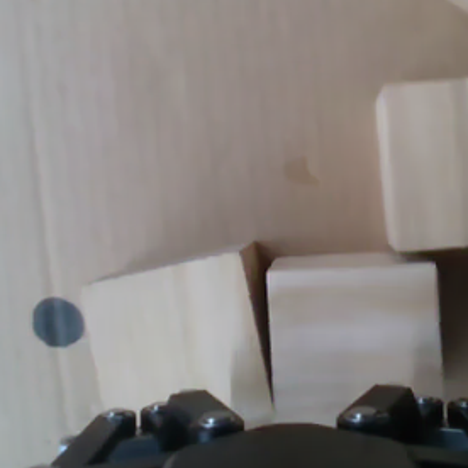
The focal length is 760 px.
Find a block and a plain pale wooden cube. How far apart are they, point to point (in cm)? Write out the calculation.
Block: at (353, 302), depth ≈ 27.3 cm
Plain pale wooden cube: at (465, 128), depth ≈ 27.1 cm
Gap in the image plane ≈ 7.4 cm
Depth gap = 27.3 - 27.1 = 0.2 cm
Straight-line distance = √(gap in the image plane² + depth gap²) = √(7.4² + 0.2²) = 7.4 cm
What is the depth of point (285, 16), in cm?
33.4
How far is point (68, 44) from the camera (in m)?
0.34
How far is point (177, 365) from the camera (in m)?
0.28
